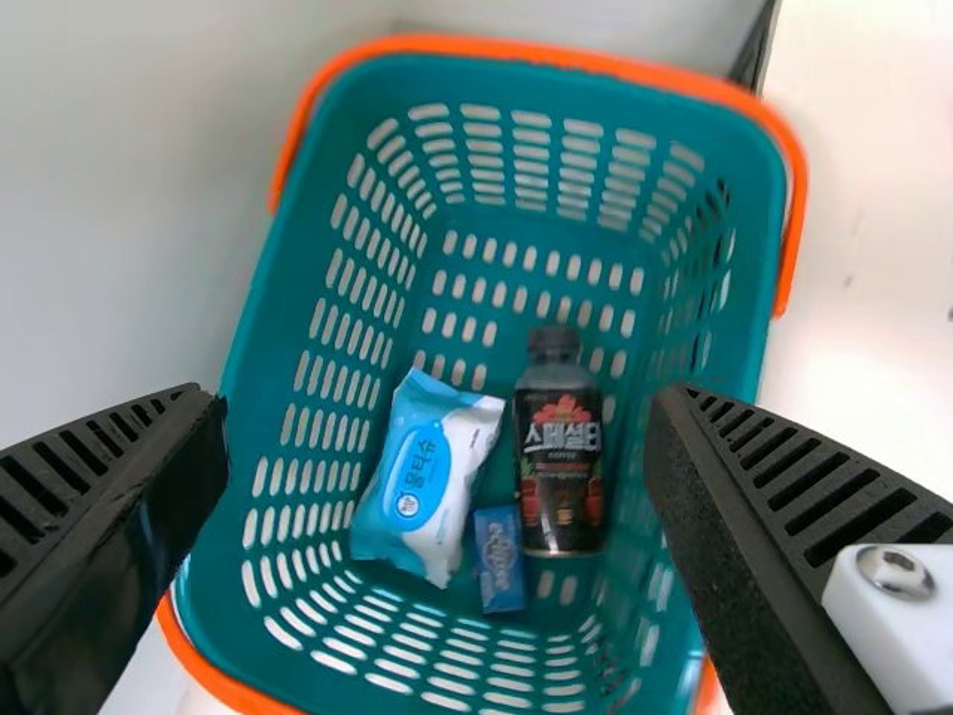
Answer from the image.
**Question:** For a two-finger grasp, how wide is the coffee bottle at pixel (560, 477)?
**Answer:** 6.2 cm wide.

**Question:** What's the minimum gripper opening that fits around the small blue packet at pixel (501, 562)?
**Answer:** Maybe 3.6 cm.

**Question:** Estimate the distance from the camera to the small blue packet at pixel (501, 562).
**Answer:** Estimated at 44.0 cm.

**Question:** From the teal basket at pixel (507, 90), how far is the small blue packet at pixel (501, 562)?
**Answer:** Roughly 33.1 cm.

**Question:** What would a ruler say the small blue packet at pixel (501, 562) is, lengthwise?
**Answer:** 7.7 cm, roughly.

